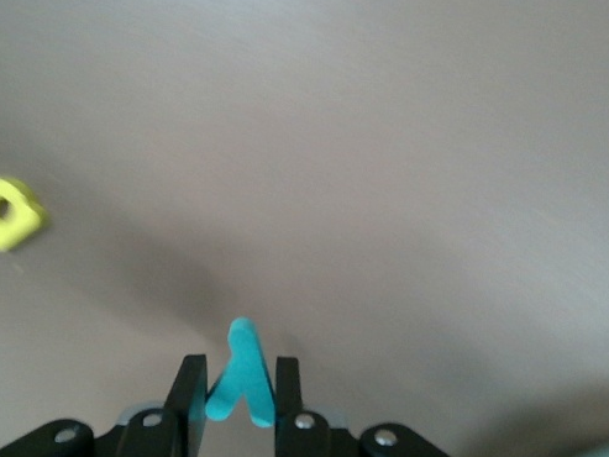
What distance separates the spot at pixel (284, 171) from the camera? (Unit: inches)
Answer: 7.2 in
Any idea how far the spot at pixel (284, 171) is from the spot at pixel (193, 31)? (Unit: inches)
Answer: 2.5 in
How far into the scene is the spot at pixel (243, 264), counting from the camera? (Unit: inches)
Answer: 7.5 in
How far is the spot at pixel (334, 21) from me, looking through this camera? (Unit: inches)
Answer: 6.9 in
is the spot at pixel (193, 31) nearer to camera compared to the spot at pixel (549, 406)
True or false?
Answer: true
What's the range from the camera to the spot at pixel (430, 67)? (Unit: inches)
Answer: 7.0 in
